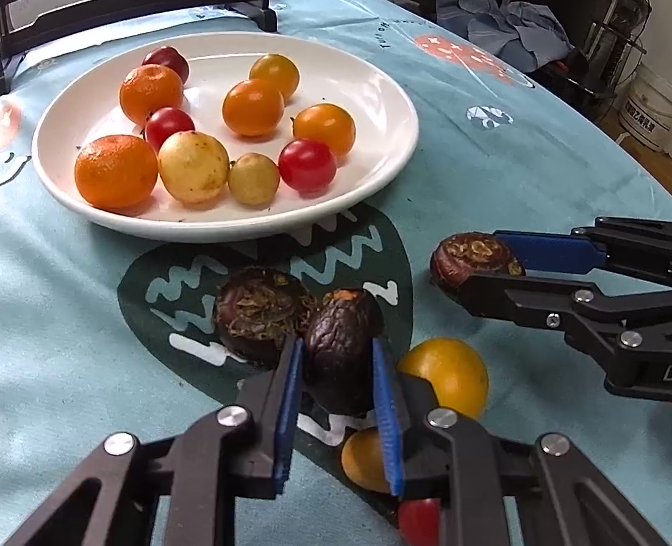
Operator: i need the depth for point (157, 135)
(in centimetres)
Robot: 18.8
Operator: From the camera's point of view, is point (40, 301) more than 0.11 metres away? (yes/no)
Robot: Yes.
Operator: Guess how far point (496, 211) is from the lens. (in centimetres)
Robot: 23.4
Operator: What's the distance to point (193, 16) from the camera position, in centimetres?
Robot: 41.5
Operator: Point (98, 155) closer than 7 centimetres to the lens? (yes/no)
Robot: No.
